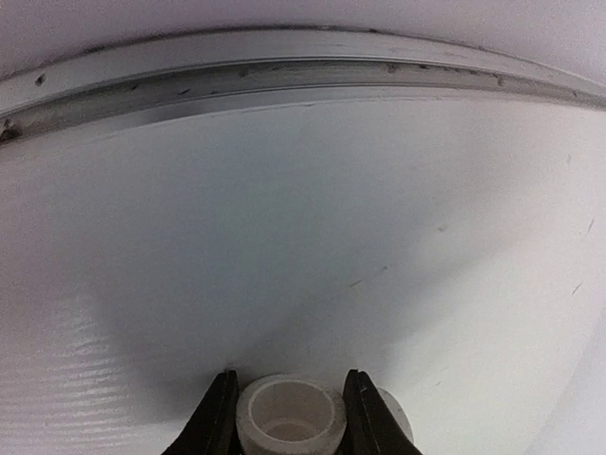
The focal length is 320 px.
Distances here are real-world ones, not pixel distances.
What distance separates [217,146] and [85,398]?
0.090m

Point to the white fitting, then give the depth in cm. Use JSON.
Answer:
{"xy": [289, 417], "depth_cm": 8.6}

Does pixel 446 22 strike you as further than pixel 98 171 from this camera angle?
Yes

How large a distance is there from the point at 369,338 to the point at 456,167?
0.071m

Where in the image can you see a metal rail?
[284, 66]

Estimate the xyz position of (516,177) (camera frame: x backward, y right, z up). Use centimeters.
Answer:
(-12.5, 10.3, 2.0)

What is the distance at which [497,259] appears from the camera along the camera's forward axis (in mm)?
135

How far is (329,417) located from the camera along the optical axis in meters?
0.078

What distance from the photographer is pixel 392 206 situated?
100 millimetres

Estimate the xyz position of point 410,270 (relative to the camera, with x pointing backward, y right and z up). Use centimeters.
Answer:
(-11.1, 4.2, -1.8)

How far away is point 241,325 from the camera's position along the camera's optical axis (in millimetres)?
92

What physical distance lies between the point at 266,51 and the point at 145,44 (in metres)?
0.034

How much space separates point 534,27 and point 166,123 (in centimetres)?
17.6

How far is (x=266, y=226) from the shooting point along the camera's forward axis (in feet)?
0.282

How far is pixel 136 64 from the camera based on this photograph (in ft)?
0.229

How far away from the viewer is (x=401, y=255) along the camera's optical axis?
0.107 metres

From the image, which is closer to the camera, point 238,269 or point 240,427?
point 240,427

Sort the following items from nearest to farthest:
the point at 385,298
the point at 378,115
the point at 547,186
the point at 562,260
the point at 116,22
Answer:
the point at 116,22
the point at 378,115
the point at 385,298
the point at 547,186
the point at 562,260

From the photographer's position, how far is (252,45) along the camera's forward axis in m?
0.080
